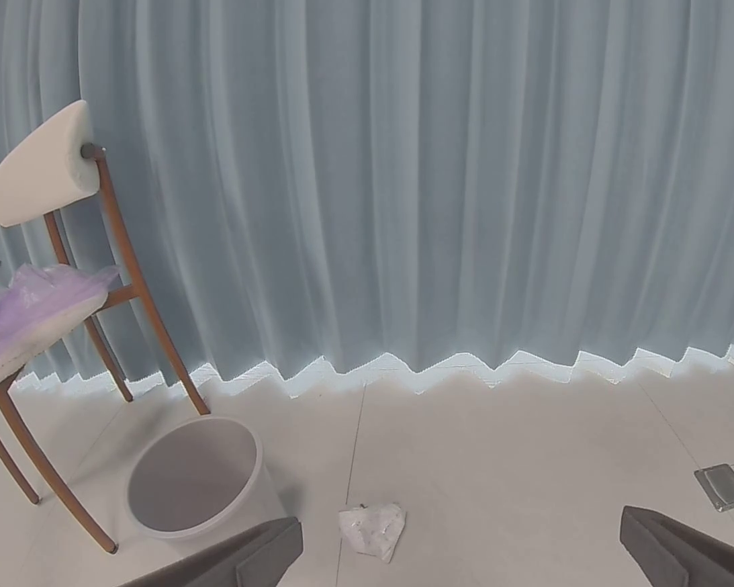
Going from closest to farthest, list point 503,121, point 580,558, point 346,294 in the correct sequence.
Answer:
point 580,558
point 503,121
point 346,294

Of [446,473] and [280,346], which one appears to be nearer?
[446,473]

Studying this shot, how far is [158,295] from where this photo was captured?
936 millimetres

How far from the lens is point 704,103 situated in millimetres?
501

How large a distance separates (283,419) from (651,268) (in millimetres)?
1005

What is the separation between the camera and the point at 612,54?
52.6 cm

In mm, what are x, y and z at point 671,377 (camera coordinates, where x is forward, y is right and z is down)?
(686, 815, 205)

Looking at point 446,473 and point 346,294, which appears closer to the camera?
point 446,473

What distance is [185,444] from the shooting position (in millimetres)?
548

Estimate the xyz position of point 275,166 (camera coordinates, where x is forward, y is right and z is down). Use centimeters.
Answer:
(79.6, -21.2, -28.4)

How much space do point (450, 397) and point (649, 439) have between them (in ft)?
1.587

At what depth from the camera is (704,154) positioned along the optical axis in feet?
1.781

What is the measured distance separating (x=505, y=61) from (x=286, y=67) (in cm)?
43.1

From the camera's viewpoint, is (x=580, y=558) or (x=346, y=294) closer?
(x=580, y=558)

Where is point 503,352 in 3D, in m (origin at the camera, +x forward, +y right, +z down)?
(0.866, 0.358, 0.152)

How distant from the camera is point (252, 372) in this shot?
1.053 m

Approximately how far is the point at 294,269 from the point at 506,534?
0.749m

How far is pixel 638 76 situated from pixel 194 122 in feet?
3.129

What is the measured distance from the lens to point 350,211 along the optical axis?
0.800 m

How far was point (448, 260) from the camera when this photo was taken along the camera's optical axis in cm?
81.3

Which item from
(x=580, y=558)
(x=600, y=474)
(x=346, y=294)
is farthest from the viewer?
(x=346, y=294)

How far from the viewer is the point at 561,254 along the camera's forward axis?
75.0 cm

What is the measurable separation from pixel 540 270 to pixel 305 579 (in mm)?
821
